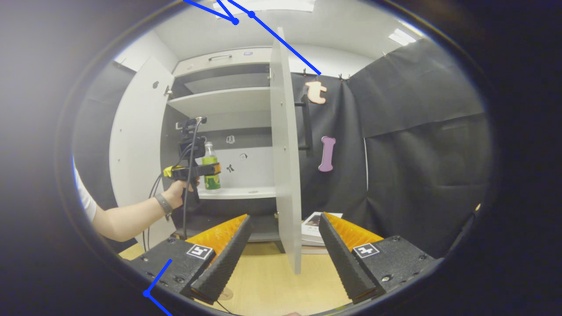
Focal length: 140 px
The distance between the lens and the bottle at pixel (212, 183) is 48.7 centimeters.
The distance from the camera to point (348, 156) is 102.4 centimeters.
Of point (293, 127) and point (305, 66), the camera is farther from point (305, 66).
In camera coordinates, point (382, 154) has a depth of 83.8 centimeters.
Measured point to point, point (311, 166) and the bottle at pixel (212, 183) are 71.8 centimeters apart.
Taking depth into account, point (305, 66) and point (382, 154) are 120.4 centimeters apart.
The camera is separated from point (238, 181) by 76.4 centimeters.
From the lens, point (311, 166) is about 101.9 centimeters away.
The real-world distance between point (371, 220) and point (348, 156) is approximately 65.5 centimeters.
